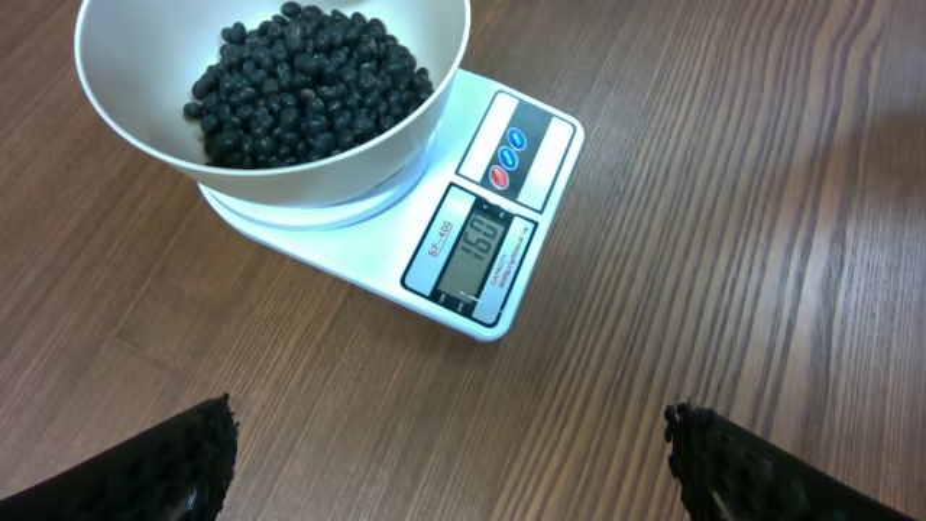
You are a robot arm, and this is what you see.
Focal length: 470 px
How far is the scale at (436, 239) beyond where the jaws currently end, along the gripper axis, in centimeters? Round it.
Roughly 17cm.
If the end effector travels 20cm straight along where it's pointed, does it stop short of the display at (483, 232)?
No.
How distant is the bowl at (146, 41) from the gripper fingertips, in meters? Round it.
Roughly 0.25m.
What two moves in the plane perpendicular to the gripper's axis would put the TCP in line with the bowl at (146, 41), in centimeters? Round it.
Left 16cm, then up 7cm.
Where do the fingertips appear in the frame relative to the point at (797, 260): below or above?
Below.
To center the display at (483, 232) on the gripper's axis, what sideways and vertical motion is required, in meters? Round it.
Right 0.01m, then down 0.03m.
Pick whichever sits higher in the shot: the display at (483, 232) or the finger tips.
The display at (483, 232).
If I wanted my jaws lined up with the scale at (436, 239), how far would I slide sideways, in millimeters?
Left 15mm.
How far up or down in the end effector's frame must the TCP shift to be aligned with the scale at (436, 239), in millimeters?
Down 30mm.
